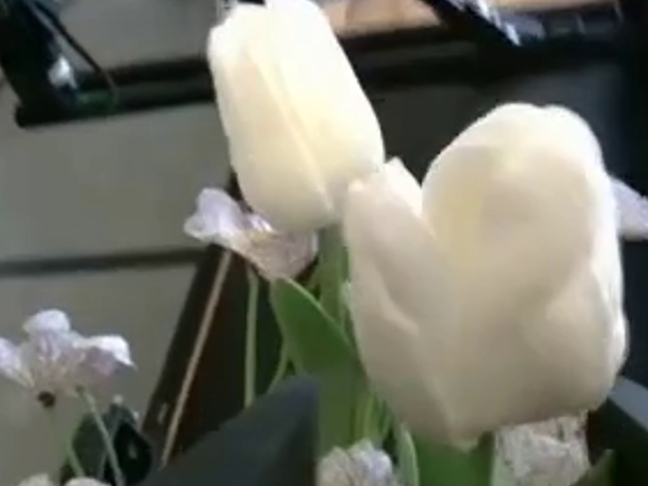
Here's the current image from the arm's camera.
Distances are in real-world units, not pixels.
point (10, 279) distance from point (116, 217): 30.9 centimetres
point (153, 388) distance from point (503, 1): 50.0 centimetres
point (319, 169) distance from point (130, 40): 279.7 centimetres
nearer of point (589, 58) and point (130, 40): Point (589, 58)
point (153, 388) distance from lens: 51.1 centimetres
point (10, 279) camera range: 201.0 centimetres
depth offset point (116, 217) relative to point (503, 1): 136.4 centimetres
